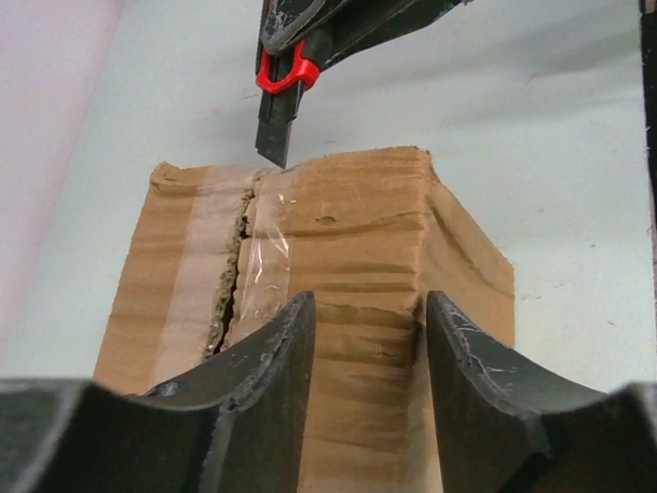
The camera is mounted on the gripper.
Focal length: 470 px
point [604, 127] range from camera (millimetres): 324
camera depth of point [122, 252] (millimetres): 565
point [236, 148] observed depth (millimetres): 522
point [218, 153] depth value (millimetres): 535
